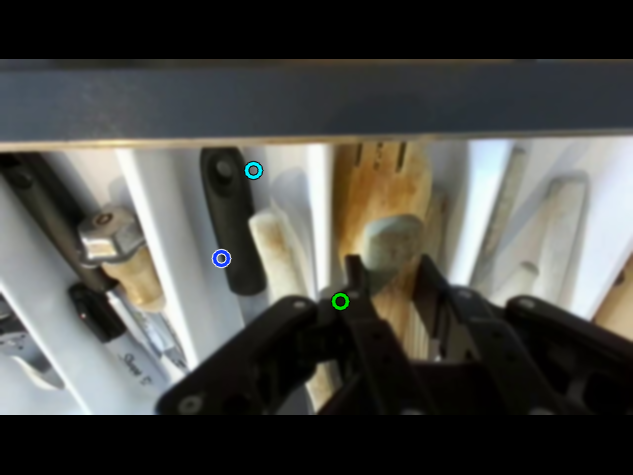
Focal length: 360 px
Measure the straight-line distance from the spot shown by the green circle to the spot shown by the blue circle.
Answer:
162 millimetres.
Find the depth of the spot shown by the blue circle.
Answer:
263 millimetres.
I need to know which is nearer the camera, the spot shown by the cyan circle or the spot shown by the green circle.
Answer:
The spot shown by the green circle.
